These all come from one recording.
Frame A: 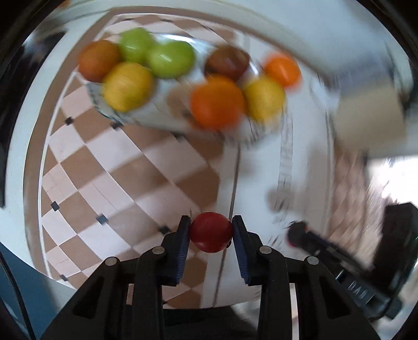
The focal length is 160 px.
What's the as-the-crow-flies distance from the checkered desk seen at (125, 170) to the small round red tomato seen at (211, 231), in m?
0.135

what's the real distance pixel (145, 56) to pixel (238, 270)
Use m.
0.328

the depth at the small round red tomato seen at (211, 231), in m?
0.110

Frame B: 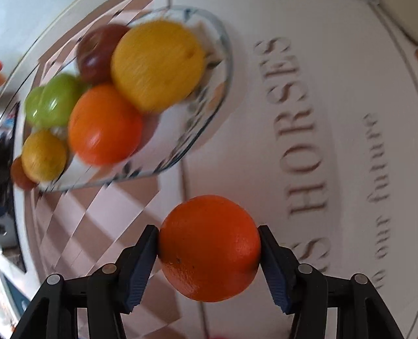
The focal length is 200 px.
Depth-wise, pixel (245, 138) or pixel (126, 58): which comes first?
pixel (126, 58)

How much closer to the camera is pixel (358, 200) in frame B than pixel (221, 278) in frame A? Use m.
0.097

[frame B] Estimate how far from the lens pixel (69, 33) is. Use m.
0.241

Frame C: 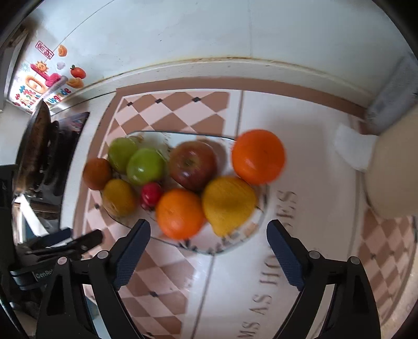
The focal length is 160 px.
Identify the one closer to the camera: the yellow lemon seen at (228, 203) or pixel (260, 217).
yellow lemon seen at (228, 203)

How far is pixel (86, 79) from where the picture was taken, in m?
0.304

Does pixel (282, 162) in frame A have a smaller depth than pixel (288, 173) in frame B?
No.

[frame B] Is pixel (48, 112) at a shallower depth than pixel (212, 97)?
No.

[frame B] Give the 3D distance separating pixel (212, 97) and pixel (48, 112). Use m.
0.162

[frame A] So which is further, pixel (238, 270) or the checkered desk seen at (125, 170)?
pixel (238, 270)

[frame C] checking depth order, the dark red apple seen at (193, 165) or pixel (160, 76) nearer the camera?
dark red apple seen at (193, 165)

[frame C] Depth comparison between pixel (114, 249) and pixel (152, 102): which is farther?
pixel (152, 102)

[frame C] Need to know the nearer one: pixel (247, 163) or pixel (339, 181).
pixel (247, 163)

